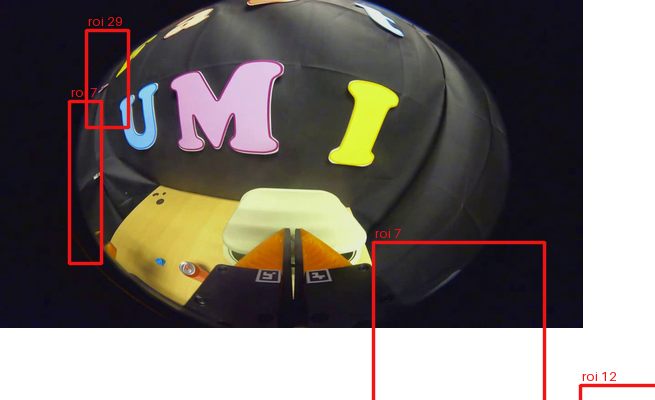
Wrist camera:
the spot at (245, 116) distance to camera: 0.35 m.
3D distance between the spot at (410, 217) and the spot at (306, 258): 0.64 m.
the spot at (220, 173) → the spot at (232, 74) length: 0.38 m.
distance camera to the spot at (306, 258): 0.08 m.
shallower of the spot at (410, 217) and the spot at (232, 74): The spot at (232, 74).
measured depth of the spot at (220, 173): 0.50 m.
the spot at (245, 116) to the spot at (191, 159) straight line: 0.29 m.
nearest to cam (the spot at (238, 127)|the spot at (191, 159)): The spot at (238, 127).
